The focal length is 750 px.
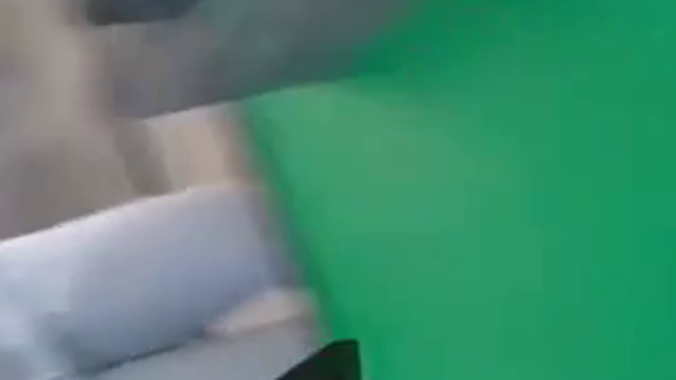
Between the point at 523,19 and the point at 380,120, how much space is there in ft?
0.242

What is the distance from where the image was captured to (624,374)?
0.723 feet

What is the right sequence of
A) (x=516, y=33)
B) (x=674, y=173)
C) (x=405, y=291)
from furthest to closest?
(x=405, y=291)
(x=516, y=33)
(x=674, y=173)

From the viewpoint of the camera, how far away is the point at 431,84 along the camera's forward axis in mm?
261

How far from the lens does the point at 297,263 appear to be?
1.114 ft

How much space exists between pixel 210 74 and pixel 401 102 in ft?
0.223

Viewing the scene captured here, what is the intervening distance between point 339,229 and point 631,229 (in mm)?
132

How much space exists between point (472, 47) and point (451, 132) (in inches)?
1.18

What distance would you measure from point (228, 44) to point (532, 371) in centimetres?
14.4

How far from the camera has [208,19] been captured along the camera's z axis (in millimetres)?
220

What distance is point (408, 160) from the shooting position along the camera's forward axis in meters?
0.277

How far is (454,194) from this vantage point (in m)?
0.262

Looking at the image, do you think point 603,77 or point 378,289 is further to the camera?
point 378,289

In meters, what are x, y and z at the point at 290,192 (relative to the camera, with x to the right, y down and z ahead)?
(-0.019, 0.001, 0.333)

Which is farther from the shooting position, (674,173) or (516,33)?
(516,33)

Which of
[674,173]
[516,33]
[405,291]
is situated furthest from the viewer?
[405,291]

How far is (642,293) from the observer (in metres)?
0.212

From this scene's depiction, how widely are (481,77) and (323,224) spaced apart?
0.347 ft

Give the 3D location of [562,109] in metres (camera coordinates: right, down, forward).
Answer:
(0.068, -0.024, 0.223)

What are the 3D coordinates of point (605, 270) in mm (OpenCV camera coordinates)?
(82, 24, 220)

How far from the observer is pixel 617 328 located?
0.720 feet

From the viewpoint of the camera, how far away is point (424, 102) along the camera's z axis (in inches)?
10.46
